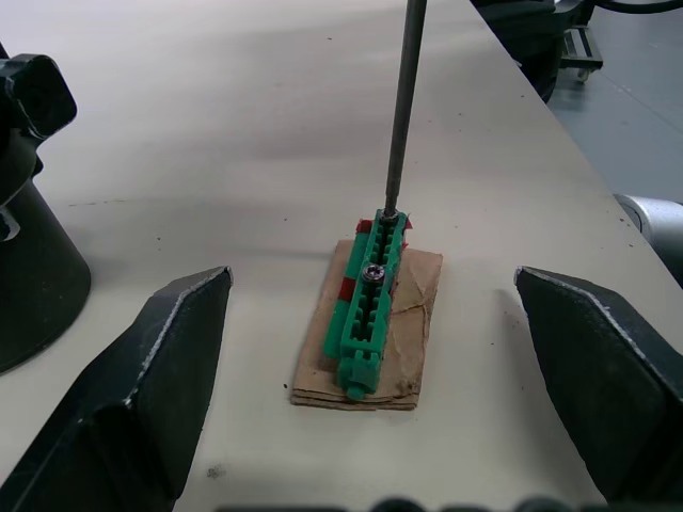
| the small green-and-tan block at pixel (x=369, y=305) depth value (cm) | 9.4 |
| point (x=163, y=204) z-depth (cm) | 13.2 |
| real distance the small green-and-tan block at pixel (x=369, y=305) to point (x=444, y=212) (cm) | 4.6 |
